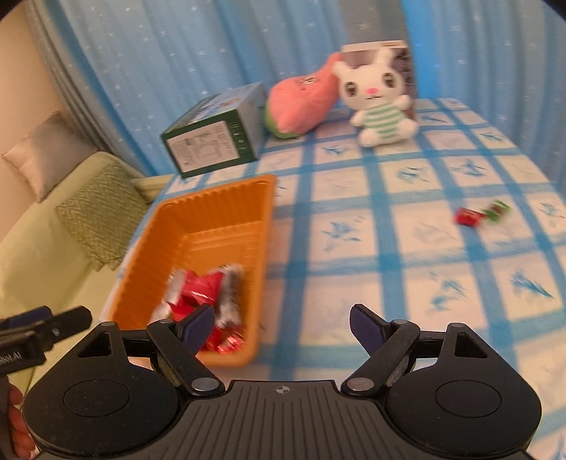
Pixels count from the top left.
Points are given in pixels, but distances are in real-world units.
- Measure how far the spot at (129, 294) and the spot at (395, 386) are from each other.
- 35.0 centimeters
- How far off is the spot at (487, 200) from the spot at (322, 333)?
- 30.7 centimeters
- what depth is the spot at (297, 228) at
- 37.8 centimeters
